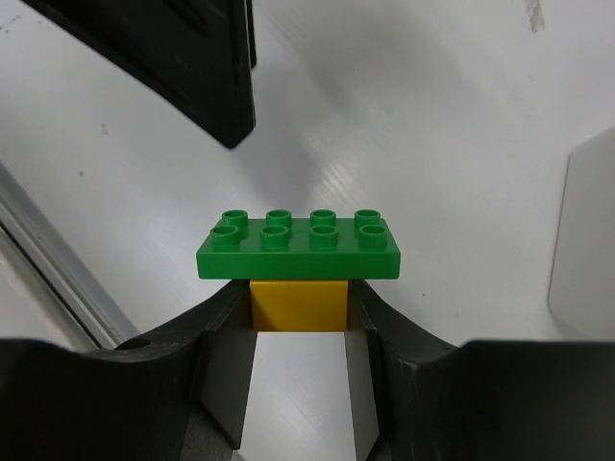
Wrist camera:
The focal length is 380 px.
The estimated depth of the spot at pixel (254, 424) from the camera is 11 inches.
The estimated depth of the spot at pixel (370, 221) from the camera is 5 inches.
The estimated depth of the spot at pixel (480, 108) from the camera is 11 inches.
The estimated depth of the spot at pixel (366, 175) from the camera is 11 inches.
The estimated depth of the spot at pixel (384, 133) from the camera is 11 inches.
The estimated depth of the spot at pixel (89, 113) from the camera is 12 inches.
